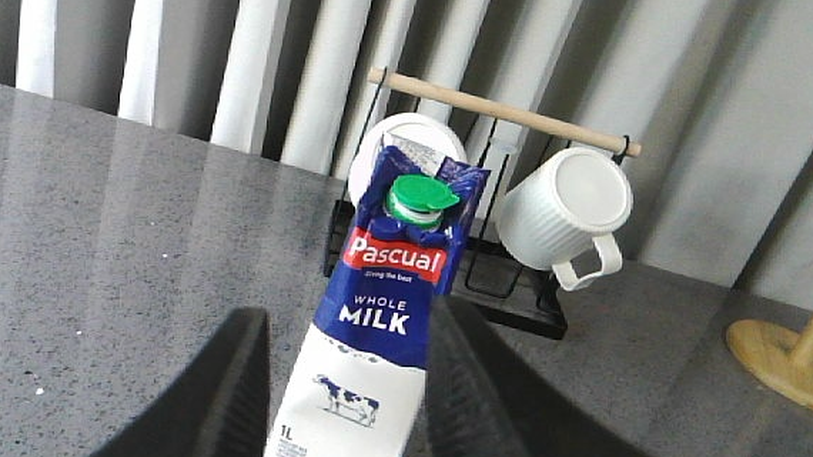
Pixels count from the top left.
What would you say the width of the cup at x=568, y=209 is? 118 millimeters
